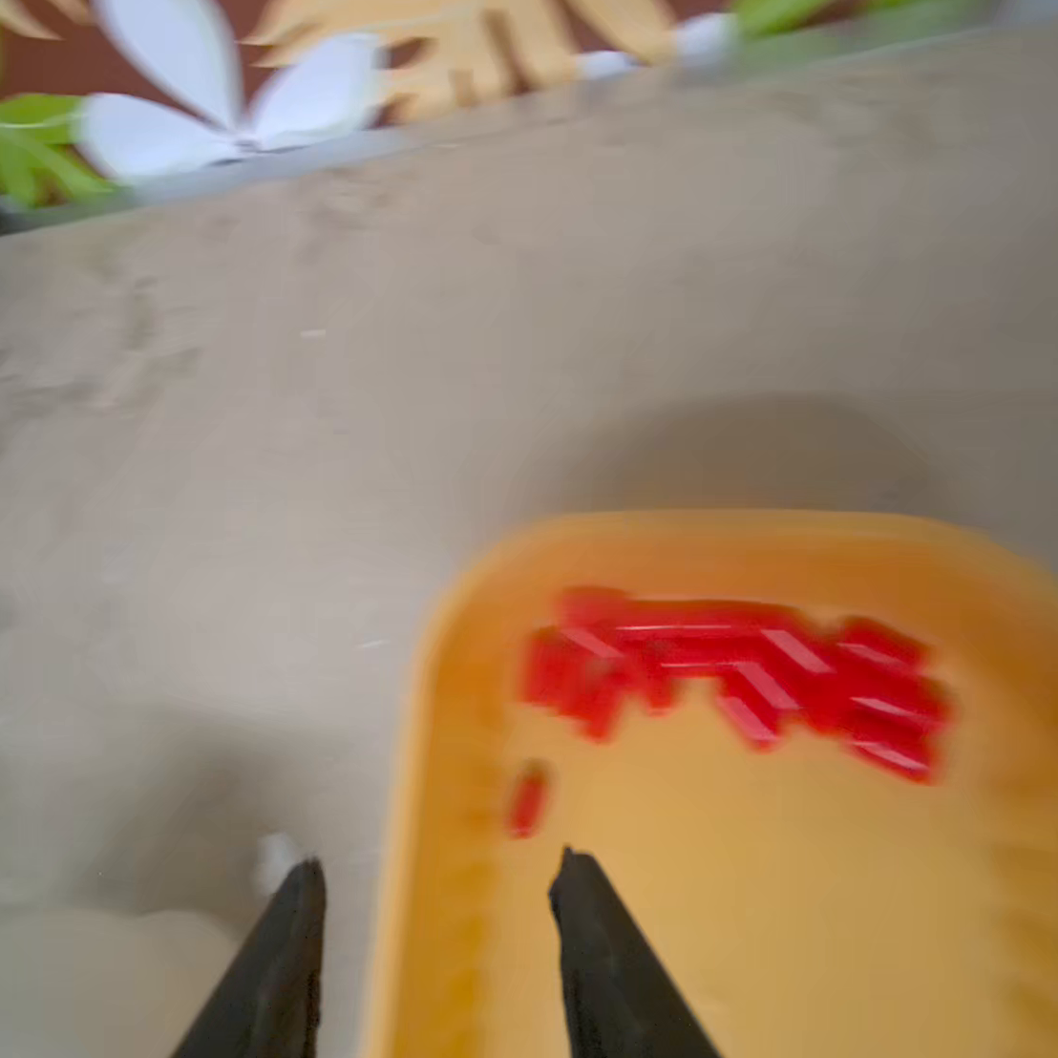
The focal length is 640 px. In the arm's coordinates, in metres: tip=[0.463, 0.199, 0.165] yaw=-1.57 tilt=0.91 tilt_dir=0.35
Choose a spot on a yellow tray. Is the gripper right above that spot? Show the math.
Yellow tray: pixel (952, 941)
Going straight down, the gripper lands at: (607, 845)
Offset right in the image: about 0.090 m
Offset up in the image: about -0.020 m
Image right, in the arm's axes = (cos(yaw), sin(yaw)) = (cos(-1.57), sin(-1.57)) = (0.001, -1.000)
Image up, in the arm's axes = (-sin(yaw), cos(yaw)) = (1.000, 0.001)
Move = offset right * image right + offset up * image up = 0.090 * (0.001, -1.000) + (-0.020) * (1.000, 0.001) = (-0.020, -0.090) m
Target = tip + move = (0.463, 0.199) + (-0.020, -0.090) = (0.443, 0.109) m
Length of the move = sqrt((-0.020)^2 + (-0.090)^2) = 0.092 m
Lined up (within 0.02 m)? 0.092 >= 0.02, so no
